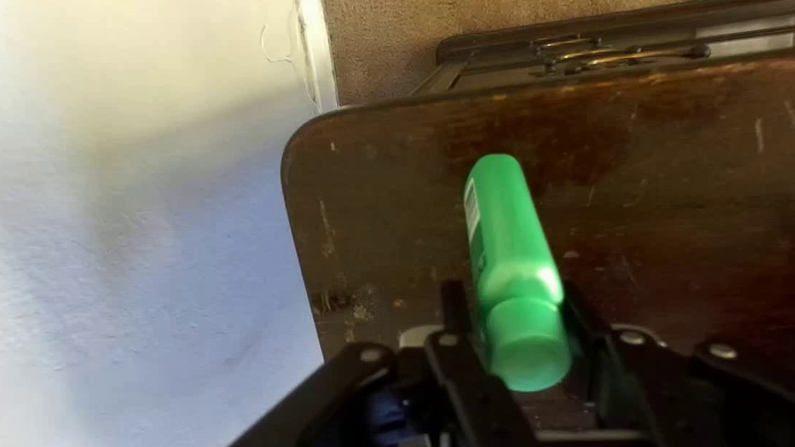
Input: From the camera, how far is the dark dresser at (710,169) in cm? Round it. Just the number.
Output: 21
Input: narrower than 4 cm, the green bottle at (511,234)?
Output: yes
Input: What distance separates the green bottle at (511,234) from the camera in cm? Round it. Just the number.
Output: 17
